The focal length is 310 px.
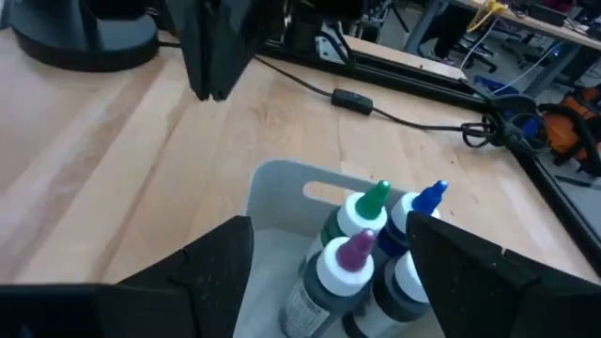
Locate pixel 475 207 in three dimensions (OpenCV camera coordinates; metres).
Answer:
(0.210, 0.044, 0.367)

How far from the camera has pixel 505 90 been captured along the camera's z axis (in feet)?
7.793

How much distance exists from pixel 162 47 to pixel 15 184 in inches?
10.32

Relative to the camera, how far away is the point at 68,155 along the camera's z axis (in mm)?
267

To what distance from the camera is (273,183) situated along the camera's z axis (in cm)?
22.2

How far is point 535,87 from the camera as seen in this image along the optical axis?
2.440 metres

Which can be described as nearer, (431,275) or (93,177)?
(431,275)

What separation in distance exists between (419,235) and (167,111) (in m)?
0.319

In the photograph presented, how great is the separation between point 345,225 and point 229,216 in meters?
0.127

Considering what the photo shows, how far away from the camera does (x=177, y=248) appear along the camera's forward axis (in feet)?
0.777

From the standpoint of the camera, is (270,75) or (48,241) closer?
(48,241)

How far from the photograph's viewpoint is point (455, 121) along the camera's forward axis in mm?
501

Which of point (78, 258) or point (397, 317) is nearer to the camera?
point (397, 317)

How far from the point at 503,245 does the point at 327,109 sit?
26.8cm

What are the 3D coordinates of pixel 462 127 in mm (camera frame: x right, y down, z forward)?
(242, -66, 459)

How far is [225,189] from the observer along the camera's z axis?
288mm

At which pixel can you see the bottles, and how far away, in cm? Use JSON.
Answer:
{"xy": [331, 231], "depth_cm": 18.7}

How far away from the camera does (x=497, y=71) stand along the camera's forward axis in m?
3.037
